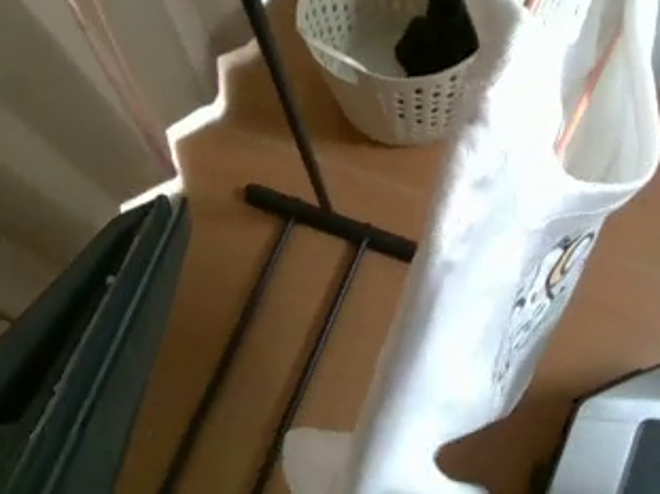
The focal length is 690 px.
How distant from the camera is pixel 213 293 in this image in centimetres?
148.6

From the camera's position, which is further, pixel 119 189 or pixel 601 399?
pixel 119 189

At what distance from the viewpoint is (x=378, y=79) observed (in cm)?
126.5

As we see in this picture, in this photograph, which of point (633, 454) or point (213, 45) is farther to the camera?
point (213, 45)

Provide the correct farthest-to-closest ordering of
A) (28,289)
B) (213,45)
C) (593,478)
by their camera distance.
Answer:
(213,45)
(28,289)
(593,478)

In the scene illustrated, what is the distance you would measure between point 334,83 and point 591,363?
0.766m

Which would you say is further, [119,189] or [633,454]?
[119,189]

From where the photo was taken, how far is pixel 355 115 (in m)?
1.491

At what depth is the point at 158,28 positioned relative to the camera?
4.451 ft

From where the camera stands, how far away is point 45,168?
1.202m

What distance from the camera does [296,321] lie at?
1.436 meters

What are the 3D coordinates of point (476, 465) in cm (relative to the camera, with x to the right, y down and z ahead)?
(27.8, 41.1, 127.3)

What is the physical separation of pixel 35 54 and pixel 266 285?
2.050ft

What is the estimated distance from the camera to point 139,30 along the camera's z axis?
4.279 ft

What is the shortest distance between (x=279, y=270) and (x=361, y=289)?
7.23 inches

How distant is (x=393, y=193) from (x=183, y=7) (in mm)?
573

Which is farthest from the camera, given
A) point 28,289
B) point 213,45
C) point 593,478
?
point 213,45

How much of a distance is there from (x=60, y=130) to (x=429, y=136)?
29.05 inches

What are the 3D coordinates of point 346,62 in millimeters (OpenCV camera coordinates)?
(33, -317, 1183)

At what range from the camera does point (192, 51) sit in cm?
149.7

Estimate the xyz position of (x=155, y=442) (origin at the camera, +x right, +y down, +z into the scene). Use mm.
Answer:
(-340, 389, 1400)

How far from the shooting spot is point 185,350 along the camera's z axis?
1.451 meters

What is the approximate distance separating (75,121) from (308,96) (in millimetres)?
559
